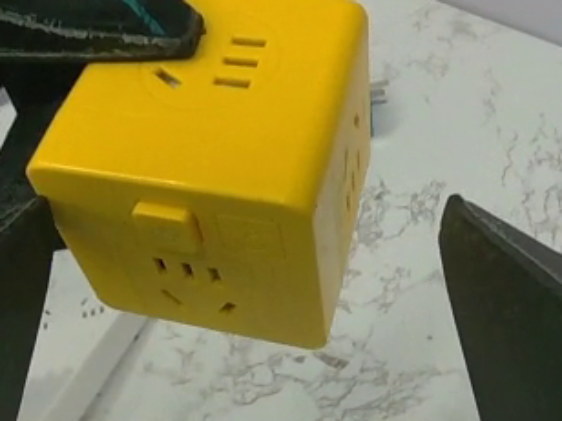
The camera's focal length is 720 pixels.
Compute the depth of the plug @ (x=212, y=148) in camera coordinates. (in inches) 5.3 in
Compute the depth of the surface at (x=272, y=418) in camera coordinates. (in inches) 19.4 in
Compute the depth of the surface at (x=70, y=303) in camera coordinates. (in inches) 21.0 in
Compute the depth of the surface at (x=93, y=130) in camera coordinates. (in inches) 5.6 in
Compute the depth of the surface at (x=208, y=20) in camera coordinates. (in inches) 6.1 in
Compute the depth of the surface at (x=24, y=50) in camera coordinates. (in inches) 5.9 in
